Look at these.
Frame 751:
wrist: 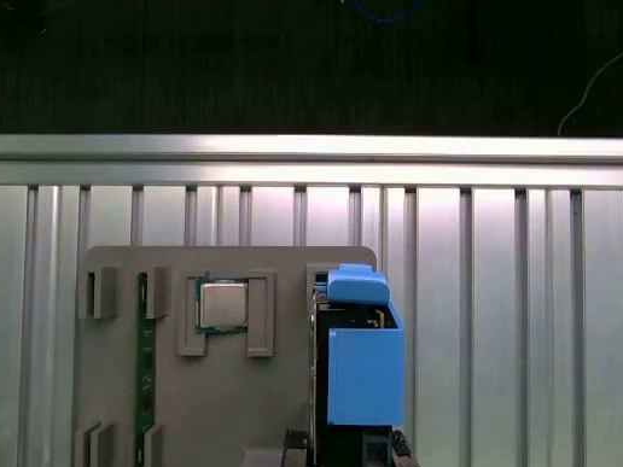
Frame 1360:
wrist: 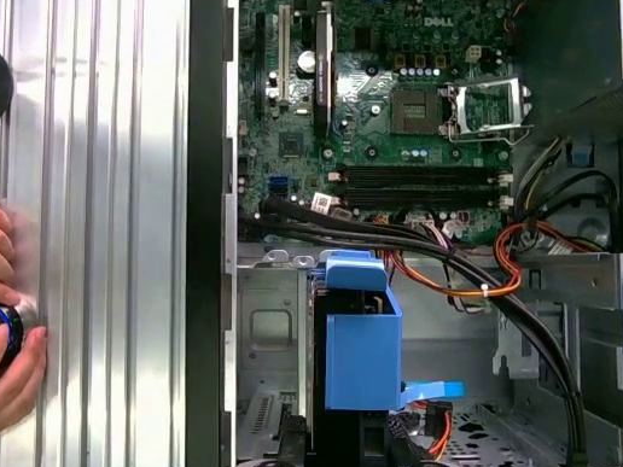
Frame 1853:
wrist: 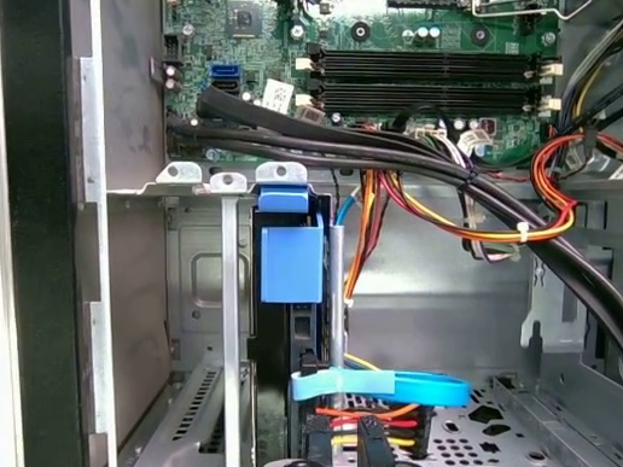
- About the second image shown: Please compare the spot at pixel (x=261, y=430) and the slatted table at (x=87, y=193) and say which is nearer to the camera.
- The spot at pixel (x=261, y=430)
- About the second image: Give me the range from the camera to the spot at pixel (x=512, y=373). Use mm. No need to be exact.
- 372 mm
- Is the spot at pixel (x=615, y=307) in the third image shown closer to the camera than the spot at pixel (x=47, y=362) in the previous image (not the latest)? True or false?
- True
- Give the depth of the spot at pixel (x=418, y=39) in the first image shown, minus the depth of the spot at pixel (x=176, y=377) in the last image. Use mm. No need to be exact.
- 868 mm
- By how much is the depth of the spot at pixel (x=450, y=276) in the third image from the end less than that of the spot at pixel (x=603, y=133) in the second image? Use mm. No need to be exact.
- 59 mm
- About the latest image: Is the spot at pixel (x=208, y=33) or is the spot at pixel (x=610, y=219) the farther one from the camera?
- The spot at pixel (x=208, y=33)
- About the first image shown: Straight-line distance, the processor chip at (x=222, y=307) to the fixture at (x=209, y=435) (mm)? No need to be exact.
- 90 mm
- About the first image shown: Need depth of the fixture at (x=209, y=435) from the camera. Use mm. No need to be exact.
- 327 mm
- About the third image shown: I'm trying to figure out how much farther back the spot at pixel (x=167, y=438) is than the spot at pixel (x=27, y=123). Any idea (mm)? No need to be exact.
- 72 mm
